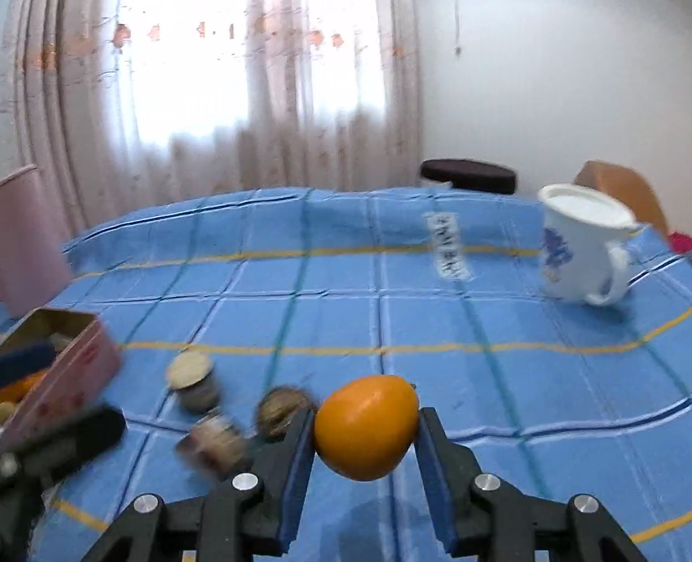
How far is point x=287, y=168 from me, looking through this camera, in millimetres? I'd estimate 1473 millimetres.
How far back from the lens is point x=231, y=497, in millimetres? Maybe 64 millimetres.
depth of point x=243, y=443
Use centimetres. Maybe 14.3 centimetres.
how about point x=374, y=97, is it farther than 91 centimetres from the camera yes
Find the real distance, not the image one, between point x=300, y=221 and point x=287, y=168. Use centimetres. approx 119.2 centimetres
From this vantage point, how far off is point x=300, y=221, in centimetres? Estimated at 39.0 centimetres.
